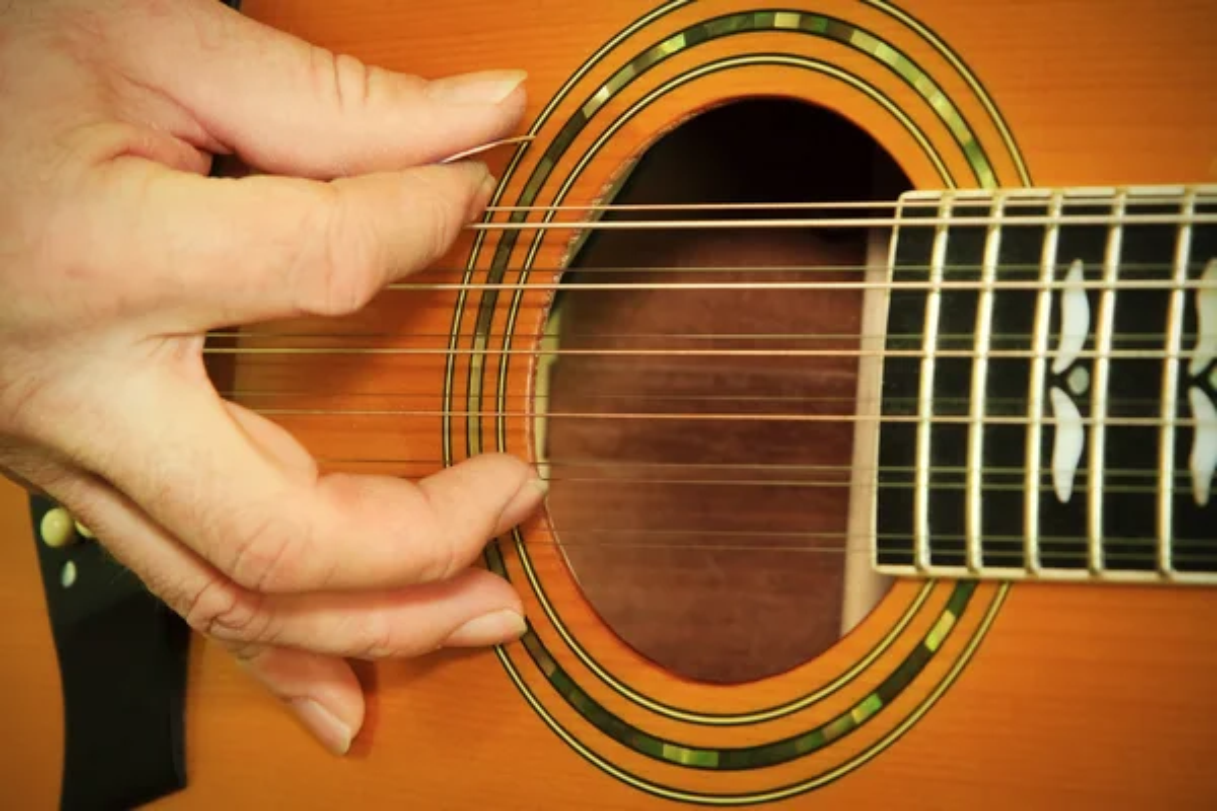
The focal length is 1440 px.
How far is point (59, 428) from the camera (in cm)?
23.5
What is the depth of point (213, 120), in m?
0.250
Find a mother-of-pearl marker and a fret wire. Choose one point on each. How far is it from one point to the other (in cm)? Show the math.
Mother-of-pearl marker: pixel (1059, 398), depth ≈ 23.9 cm
Fret wire: pixel (1173, 390), depth ≈ 23.3 cm
Offset across the image ≈ 1.7 cm
Depth offset = 23.9 - 23.3 = 0.6 cm
Total distance = √(offset across the image² + depth offset²) = √(1.7² + 0.6²) = 1.8 cm
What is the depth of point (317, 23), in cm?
28.5
